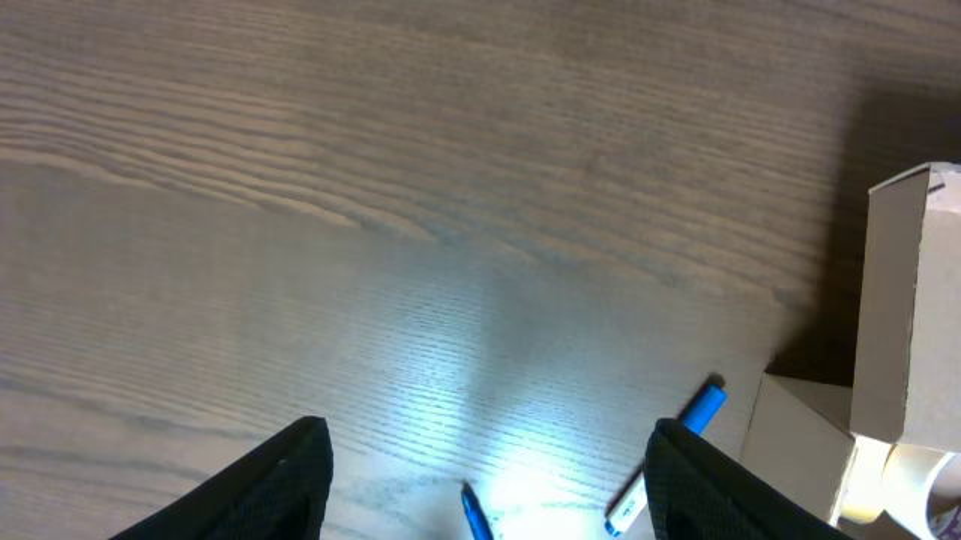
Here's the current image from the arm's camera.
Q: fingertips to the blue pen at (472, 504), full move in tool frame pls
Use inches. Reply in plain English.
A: For the tool tip to get to the blue pen at (472, 504), move it 0.4 in to the left, 10.4 in down and 7.6 in forward.
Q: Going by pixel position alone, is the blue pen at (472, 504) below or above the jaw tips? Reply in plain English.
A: The blue pen at (472, 504) appears below the jaw tips in the picture.
